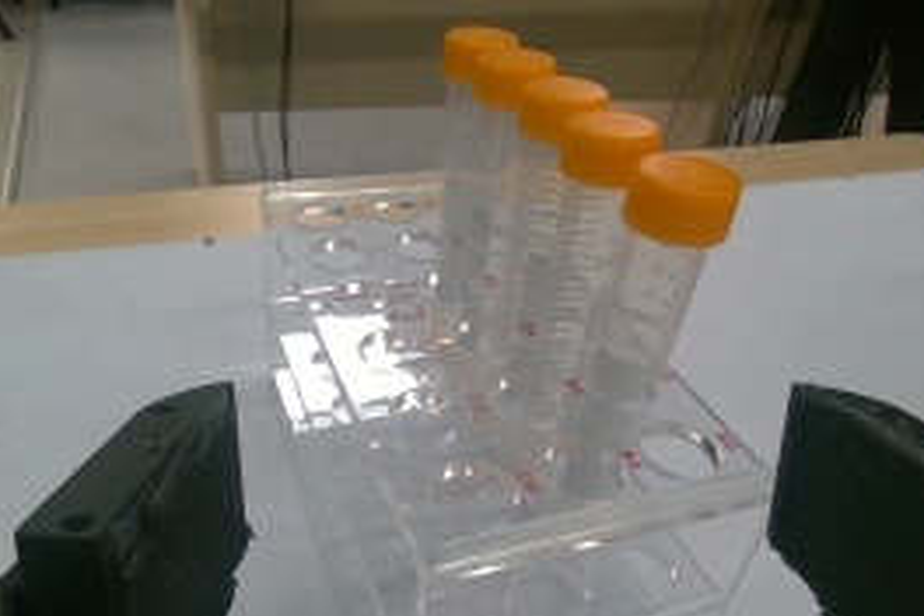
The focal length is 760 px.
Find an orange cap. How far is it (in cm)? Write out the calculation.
Pixel: (680, 208)
Edges: (632, 188), (734, 213)
Size in the image = √((734 - 632)² + (213 - 188)²) = 105 px
Actual size ≈ 1.9 cm
Distance from the camera = focal length × actual size / size in the image = 760 × 1.9 / 105 = 13.8 cm
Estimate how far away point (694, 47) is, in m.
1.59
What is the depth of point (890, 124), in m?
1.36
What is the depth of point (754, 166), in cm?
53.3
